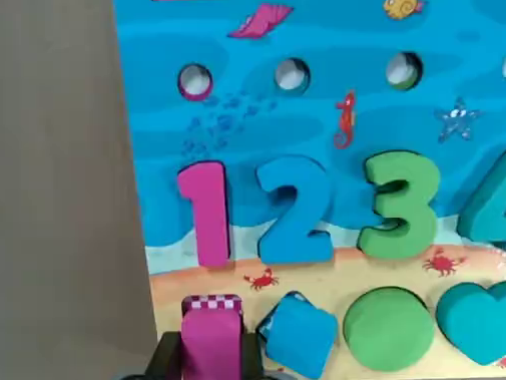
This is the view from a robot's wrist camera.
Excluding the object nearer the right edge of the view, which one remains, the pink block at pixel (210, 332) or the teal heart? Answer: the pink block
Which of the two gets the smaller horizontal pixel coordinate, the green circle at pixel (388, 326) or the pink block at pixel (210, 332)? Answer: the pink block
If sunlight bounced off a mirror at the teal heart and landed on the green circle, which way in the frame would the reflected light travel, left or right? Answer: left
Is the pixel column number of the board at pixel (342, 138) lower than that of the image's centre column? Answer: no
